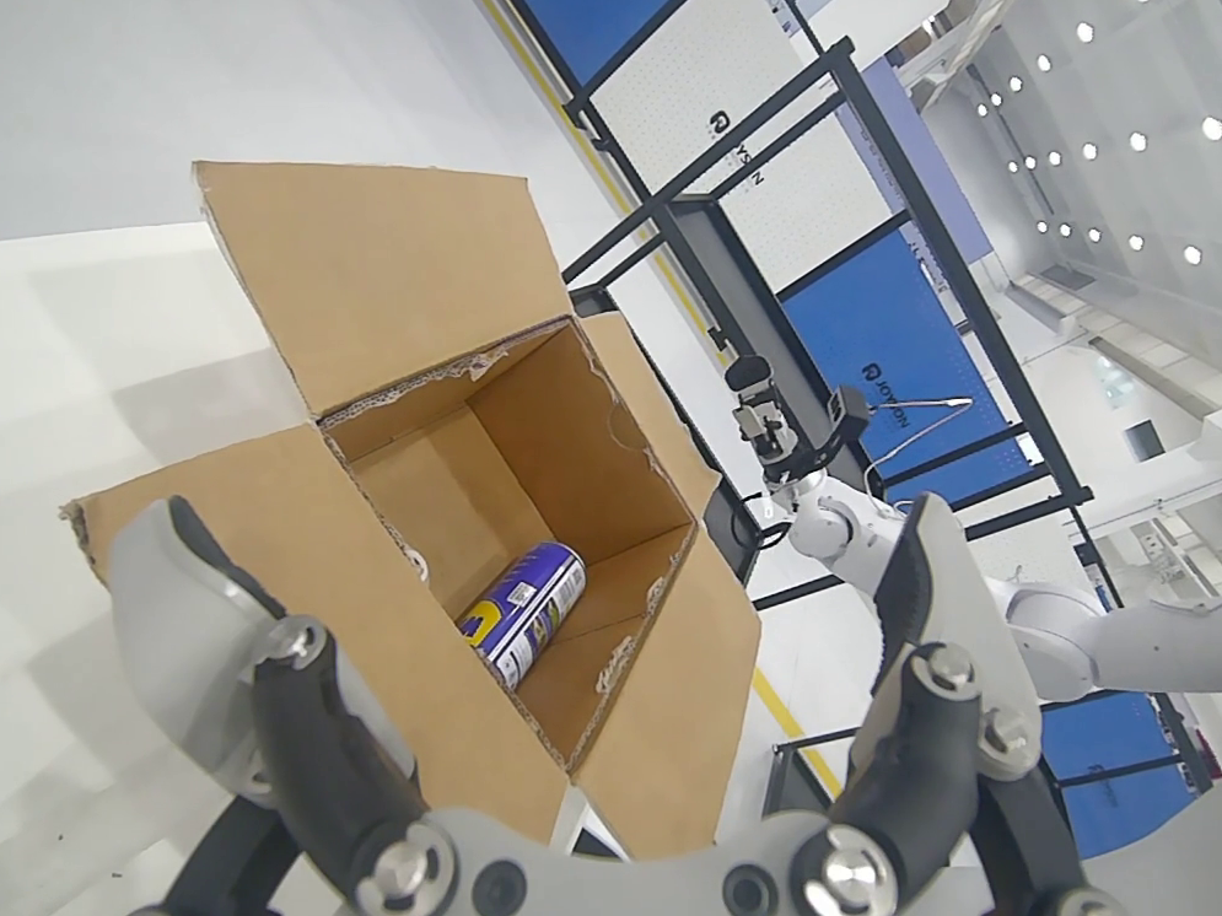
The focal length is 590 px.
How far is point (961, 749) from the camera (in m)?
0.073
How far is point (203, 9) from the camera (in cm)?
139.2
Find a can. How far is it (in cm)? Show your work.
Location: (522, 612)
Edge pixels: (498, 580), (554, 633)
Size in the image = √((554 - 498)² + (633 - 580)²) = 77 px
Physical size ≈ 6.3 cm
Depth = focal length × physical size / size in the image = 590 × 6.3 / 77 = 48.3 cm
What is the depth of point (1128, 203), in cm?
483.1
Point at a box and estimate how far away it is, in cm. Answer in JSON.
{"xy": [405, 307], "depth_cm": 34.3}
